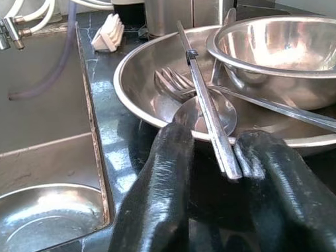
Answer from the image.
The camera's distance to the spot at (185,101) comes out to twenty-one centimetres.
The camera's distance to the fork at (166,82) comes out to twenty-three centimetres.
The camera's distance to the steel bowl at (296,55) comes out to twenty-one centimetres.
The camera's distance to the flat metal utensil handle at (209,114) comes out to twelve centimetres.
